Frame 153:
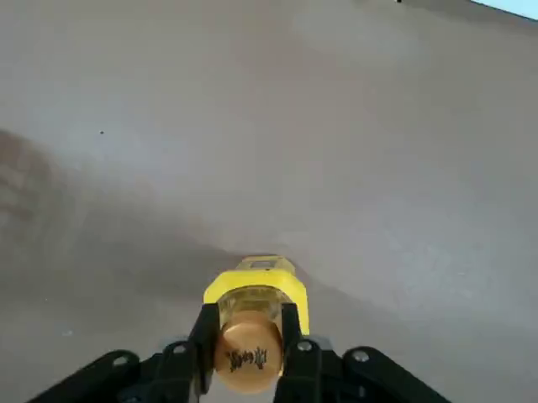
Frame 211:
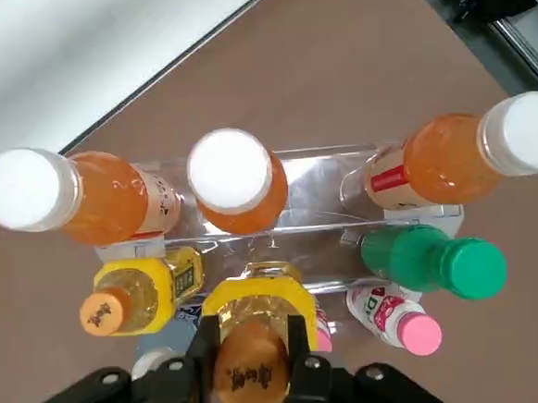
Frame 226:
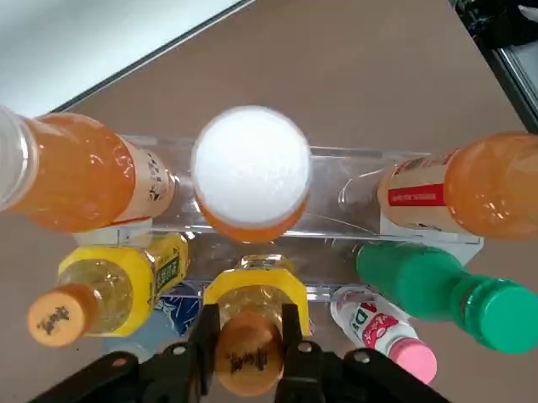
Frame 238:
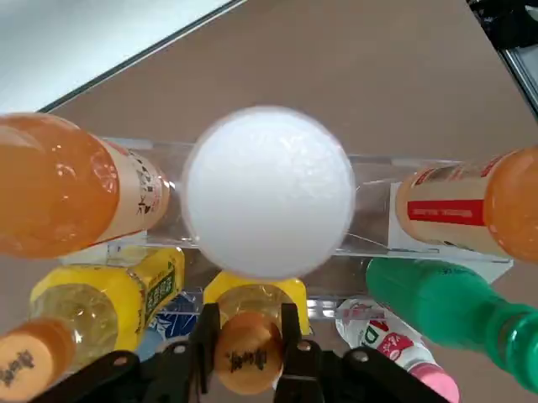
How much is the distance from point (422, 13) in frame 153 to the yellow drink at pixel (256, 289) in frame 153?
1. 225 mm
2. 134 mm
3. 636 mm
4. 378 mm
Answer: 4
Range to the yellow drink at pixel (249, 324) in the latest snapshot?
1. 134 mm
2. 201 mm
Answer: 1
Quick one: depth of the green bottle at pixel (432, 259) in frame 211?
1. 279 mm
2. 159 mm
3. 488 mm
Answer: 1
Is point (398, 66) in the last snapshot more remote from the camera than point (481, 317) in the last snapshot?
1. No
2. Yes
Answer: 2
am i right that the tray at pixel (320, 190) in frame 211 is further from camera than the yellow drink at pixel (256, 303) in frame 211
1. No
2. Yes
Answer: 2
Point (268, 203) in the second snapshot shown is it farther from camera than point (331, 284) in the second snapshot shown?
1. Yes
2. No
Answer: 2
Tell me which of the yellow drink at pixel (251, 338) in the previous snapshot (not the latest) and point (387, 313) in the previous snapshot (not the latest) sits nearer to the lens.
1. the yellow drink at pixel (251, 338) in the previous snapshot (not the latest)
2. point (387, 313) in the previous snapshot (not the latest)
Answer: 1
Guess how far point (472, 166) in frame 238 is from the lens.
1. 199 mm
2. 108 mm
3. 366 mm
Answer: 1
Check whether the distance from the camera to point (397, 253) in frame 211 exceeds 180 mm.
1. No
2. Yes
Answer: 2
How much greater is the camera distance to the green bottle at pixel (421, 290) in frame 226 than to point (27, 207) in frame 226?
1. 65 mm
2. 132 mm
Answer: 2
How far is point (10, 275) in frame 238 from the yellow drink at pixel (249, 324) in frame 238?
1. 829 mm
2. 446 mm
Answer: 2
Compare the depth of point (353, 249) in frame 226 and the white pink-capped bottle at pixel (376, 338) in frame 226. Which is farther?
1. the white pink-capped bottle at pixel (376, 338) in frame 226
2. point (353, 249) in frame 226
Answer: 2
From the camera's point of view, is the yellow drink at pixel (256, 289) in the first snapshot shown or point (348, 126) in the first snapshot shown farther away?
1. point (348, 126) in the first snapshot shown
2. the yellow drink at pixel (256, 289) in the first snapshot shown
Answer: 1
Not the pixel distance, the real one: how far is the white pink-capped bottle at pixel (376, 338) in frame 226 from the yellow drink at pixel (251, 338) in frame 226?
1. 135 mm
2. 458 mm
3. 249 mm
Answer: 3
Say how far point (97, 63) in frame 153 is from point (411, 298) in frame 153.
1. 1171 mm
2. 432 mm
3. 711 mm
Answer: 2
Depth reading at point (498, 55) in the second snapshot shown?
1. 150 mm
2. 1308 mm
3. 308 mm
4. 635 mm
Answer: 2
